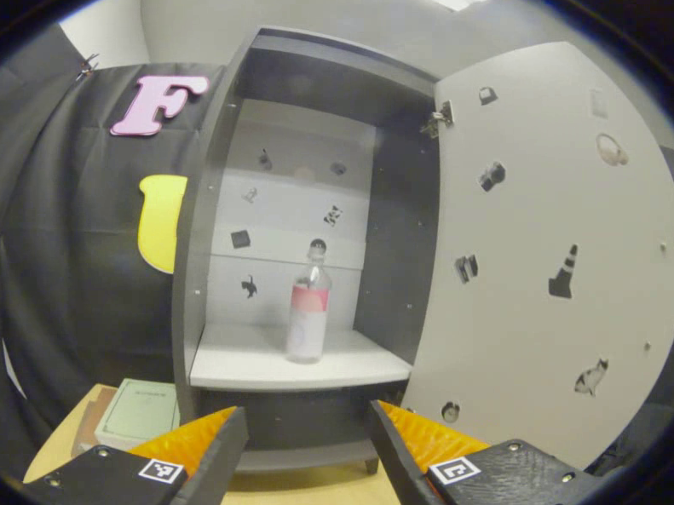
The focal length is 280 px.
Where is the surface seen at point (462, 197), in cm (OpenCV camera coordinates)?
(19.1, -9.6, 37.7)

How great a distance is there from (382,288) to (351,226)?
0.655 ft

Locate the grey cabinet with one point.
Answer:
[207, 245]

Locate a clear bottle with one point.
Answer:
(308, 304)

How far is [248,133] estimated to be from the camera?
0.58 meters

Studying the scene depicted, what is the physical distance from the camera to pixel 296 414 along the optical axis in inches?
19.67

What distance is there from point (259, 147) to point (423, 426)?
662mm

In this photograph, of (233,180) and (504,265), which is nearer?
(504,265)

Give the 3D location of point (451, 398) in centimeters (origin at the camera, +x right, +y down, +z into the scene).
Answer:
(16.8, 22.4, 30.7)

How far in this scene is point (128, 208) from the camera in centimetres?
59.6

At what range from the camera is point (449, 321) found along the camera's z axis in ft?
1.18

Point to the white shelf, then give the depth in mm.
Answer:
(241, 364), 349 mm

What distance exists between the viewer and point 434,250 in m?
0.43

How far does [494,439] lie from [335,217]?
604 millimetres

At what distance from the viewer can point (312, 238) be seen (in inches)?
25.08

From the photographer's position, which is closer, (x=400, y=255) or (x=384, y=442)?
(x=384, y=442)

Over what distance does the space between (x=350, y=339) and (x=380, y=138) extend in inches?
22.95

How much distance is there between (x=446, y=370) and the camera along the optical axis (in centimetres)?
33.6

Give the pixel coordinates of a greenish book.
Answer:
(139,410)

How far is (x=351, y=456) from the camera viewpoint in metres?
0.37
